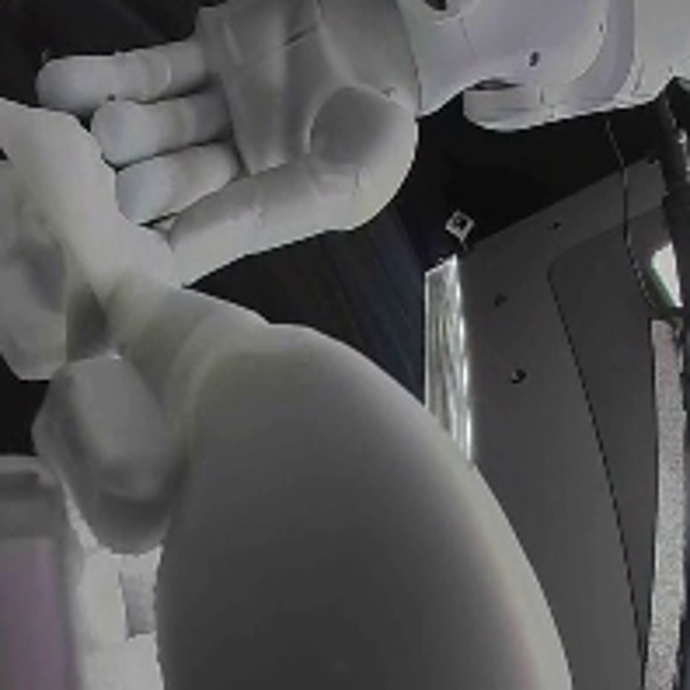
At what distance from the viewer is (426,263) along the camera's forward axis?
12.520 ft

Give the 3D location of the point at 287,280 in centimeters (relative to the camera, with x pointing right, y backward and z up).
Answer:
(-18.2, -153.0, 16.8)

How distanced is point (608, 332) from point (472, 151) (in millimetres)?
1513

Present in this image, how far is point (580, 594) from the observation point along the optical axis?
1640mm

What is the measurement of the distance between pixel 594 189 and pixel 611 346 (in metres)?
1.32

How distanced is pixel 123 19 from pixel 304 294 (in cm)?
90.4

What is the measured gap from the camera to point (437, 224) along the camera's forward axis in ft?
12.05

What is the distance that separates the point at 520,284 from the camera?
3.06 m

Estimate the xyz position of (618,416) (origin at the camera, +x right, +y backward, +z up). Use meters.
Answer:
(1.271, -2.043, -0.220)

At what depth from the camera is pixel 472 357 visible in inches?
113.25

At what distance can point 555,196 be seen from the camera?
3.39m

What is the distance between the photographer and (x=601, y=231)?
2896mm

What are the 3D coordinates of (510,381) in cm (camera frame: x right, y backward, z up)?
(91.1, -257.2, -14.1)

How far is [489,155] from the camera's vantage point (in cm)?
338.0

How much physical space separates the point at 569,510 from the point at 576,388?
569 mm

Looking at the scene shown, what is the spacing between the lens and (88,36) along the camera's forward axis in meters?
0.96
